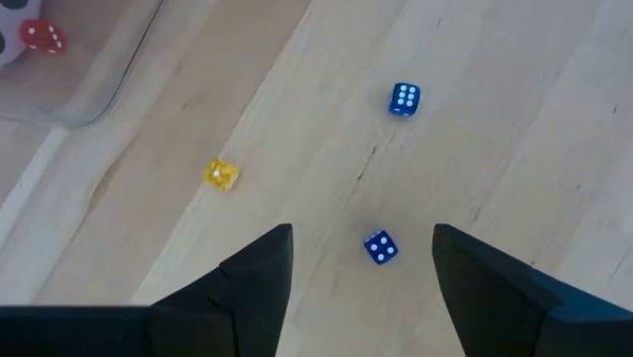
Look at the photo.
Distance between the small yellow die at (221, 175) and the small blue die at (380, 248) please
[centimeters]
About 9.2 cm

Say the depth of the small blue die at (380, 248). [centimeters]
About 17.5 cm

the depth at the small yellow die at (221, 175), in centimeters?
About 18.5 cm

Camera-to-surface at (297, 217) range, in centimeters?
About 19.3 cm

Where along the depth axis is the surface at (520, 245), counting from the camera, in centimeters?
About 18.5 cm

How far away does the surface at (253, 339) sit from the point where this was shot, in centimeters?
About 7.0 cm

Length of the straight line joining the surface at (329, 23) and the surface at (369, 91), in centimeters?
About 4.7 cm

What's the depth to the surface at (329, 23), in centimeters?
About 20.1 cm

